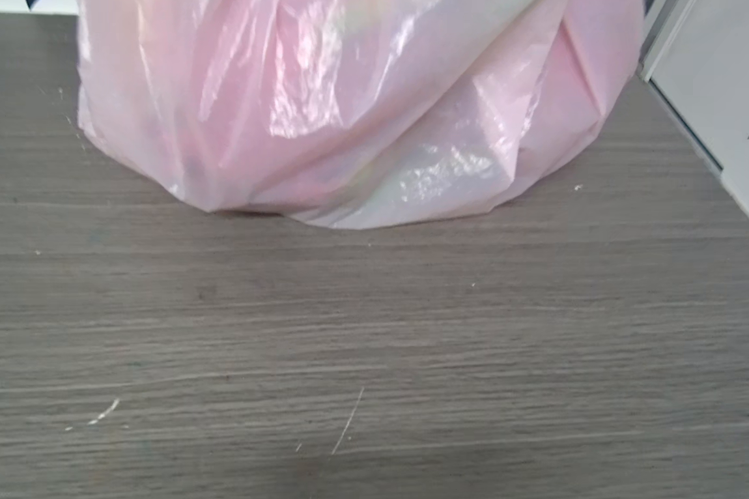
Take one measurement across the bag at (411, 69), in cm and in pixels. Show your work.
Physical size ≈ 24.7 cm
Edges: (77, 69), (635, 69)
Size in the image = 635 − 77 = 558 px
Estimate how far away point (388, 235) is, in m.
0.23
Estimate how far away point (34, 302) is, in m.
0.19
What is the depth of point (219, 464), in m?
0.16
